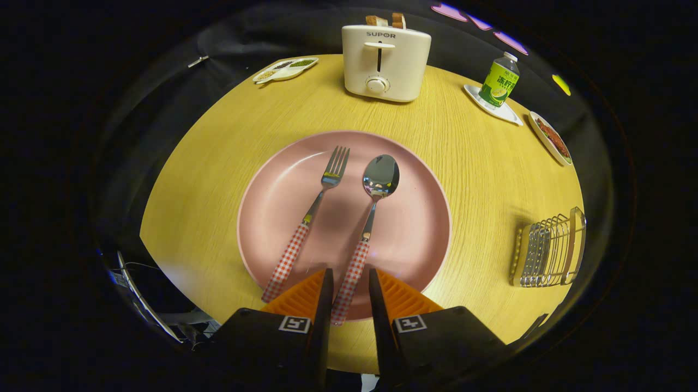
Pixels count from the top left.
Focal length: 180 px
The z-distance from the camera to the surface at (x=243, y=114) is 26.5 cm.
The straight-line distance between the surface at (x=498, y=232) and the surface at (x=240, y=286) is 31.9 cm.
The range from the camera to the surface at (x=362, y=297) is 14.5 cm.
